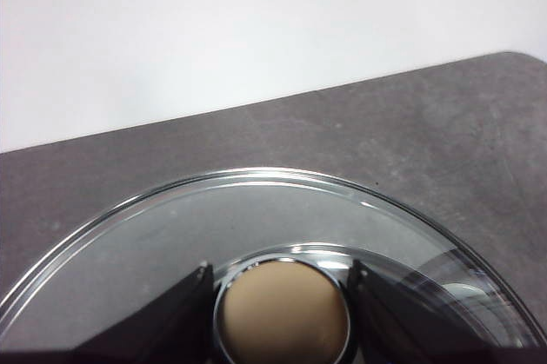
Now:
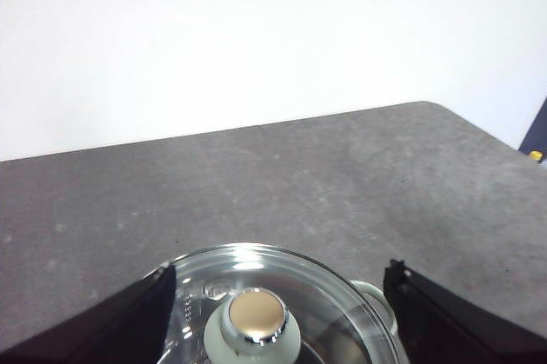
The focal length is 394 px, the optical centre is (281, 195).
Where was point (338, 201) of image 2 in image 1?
[414, 175]
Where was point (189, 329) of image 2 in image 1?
hidden
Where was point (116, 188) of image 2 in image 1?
[165, 169]
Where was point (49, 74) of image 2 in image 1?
[88, 45]
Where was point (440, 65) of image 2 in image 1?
[529, 7]
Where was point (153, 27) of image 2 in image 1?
out of view
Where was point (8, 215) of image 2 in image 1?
[57, 202]
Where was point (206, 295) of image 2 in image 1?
hidden
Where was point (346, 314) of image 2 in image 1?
hidden
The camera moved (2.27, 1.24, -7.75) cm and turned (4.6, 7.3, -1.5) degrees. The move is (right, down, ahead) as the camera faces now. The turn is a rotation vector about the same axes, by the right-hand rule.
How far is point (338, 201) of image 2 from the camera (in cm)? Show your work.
Same point in image 1: (414, 175)
Lens distortion: small
With the camera's turn undone = (414, 175) rotated by (-4.6, -7.3, 1.5) degrees = (360, 210)
Parallax in x = 360 − 338 = 22 px
Pixels from centre = 360 − 281 = 79 px
Depth = (focal length × move right − pixels from centre × move ahead) ÷ parallax = (394 × 2.27 − 79 × (-7.75)) ÷ 22 = (894.38 − (-612.25)) ÷ 22 = 1506.63 ÷ 22 = 68.5 cm
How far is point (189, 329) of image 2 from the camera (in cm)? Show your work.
Same point in image 1: hidden, so can't triangulate
Estimated depth ≈ 37.2 cm
